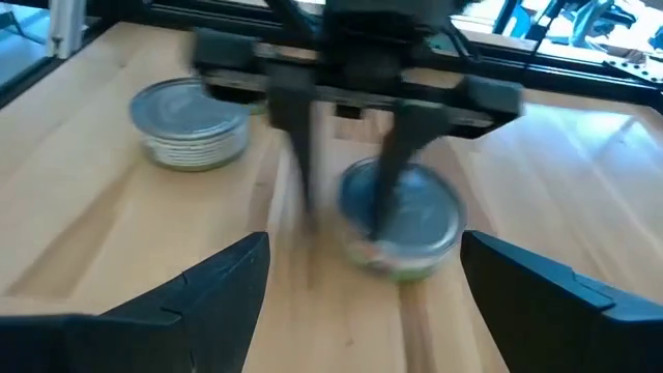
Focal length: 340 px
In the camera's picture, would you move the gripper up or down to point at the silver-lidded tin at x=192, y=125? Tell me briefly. Up in the wrist-cam view.
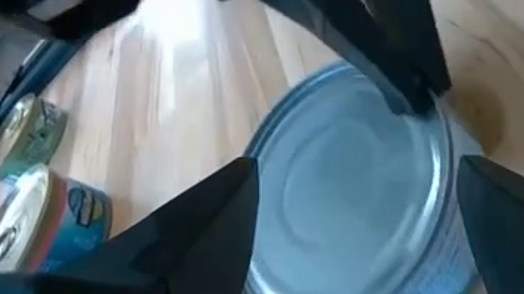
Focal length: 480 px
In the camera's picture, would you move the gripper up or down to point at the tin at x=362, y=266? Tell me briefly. Down in the wrist-cam view.
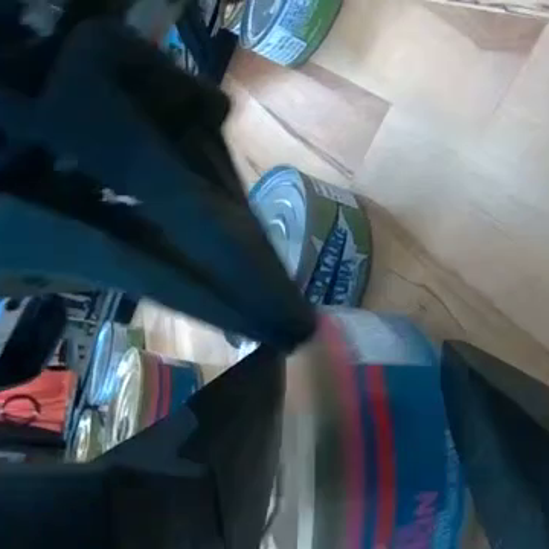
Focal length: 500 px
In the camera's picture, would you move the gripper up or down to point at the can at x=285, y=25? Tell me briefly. Up in the wrist-cam view.
